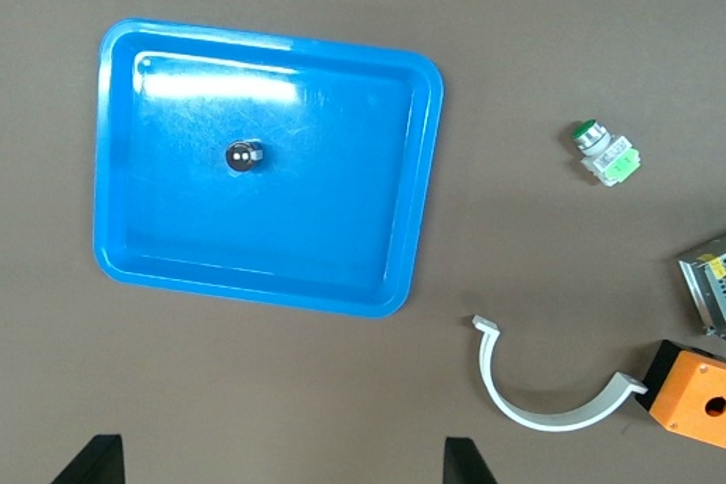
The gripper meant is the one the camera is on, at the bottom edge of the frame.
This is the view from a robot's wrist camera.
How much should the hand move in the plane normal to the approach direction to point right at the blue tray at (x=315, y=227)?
right: 0.7 centimeters, up: 6.2 centimeters
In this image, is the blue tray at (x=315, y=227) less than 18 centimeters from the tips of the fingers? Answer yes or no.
no
